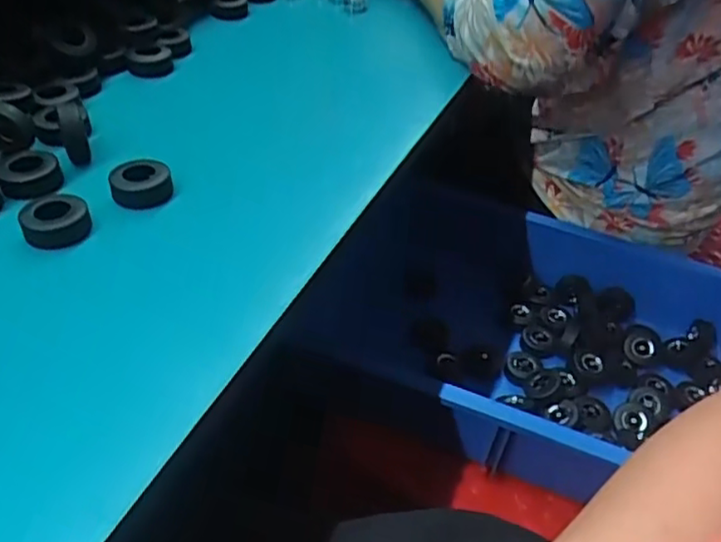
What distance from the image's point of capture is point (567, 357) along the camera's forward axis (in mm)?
665

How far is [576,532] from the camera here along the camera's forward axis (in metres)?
0.32

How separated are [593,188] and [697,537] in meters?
0.51

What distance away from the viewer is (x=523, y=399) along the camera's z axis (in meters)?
0.63

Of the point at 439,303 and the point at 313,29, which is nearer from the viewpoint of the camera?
the point at 439,303

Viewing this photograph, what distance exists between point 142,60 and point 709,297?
633mm

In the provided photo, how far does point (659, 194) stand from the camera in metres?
0.72

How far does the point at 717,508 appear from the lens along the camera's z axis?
30.4 centimetres

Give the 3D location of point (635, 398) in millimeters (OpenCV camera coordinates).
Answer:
(266, 123, 641)

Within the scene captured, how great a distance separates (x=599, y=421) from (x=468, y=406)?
16.7 centimetres

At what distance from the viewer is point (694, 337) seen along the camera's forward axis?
2.392 ft

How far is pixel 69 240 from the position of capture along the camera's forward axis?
1.335 feet

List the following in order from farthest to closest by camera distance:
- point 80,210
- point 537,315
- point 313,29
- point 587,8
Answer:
point 313,29
point 537,315
point 587,8
point 80,210

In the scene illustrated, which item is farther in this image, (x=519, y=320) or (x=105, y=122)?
(x=519, y=320)

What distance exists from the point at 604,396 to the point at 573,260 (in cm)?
17.6

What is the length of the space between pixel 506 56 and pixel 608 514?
398 mm

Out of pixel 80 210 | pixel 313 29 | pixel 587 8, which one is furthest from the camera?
pixel 313 29

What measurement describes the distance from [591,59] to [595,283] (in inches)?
10.78

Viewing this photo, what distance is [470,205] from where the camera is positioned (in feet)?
2.46

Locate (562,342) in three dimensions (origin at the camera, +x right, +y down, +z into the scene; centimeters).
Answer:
(21.3, 7.5, 69.6)

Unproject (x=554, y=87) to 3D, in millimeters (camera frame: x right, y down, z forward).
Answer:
(176, -166, 600)

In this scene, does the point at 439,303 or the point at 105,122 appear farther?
the point at 439,303

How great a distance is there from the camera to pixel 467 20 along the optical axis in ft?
2.04
